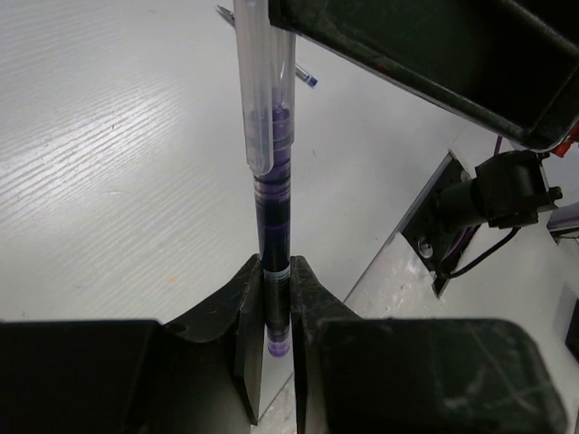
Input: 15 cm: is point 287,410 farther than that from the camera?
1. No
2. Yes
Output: 2.
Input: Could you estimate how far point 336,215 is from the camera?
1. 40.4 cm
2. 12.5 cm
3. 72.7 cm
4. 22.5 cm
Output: 1.
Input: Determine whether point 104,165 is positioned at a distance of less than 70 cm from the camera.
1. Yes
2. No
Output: 1.
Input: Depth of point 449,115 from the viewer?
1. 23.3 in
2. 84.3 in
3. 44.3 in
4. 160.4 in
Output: 1.
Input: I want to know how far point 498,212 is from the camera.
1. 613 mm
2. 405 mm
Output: 2.
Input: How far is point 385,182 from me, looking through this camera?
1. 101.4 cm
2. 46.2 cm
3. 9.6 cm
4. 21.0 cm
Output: 2.
